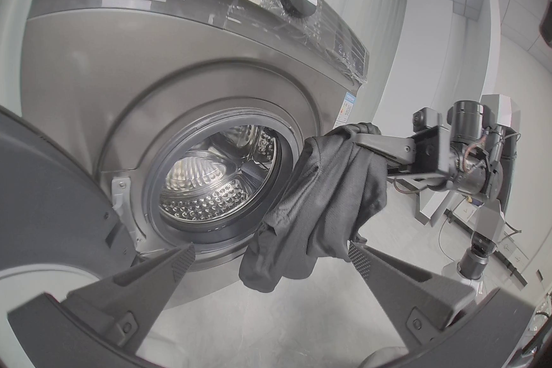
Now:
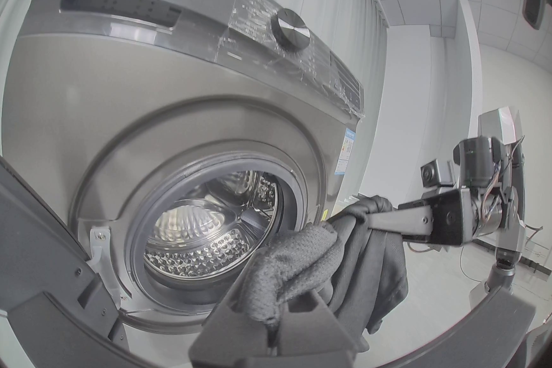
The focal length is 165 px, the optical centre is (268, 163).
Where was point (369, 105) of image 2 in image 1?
[377, 72]
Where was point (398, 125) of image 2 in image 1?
[405, 95]
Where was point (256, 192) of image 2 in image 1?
[257, 145]
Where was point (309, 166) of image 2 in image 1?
[307, 124]
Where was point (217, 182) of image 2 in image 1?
[221, 135]
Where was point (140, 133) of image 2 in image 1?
[157, 92]
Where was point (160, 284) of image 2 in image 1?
[170, 227]
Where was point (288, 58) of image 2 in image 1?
[294, 24]
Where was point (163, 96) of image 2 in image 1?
[178, 59]
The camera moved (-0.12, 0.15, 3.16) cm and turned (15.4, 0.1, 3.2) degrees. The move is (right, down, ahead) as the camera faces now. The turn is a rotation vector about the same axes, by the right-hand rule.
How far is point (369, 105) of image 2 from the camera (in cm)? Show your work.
In image 1: (377, 72)
Lens distortion: too large to triangulate
Depth ≈ 175.4 cm
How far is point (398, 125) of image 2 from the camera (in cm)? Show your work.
In image 1: (405, 95)
Lens distortion: too large to triangulate
Depth ≈ 188.4 cm
